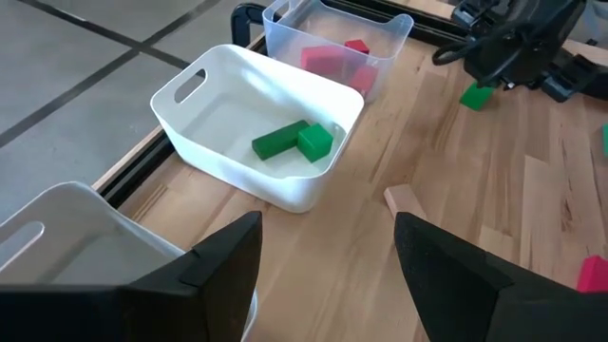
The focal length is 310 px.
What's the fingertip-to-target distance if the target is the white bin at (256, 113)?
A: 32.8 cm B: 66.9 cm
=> A: 32.8 cm
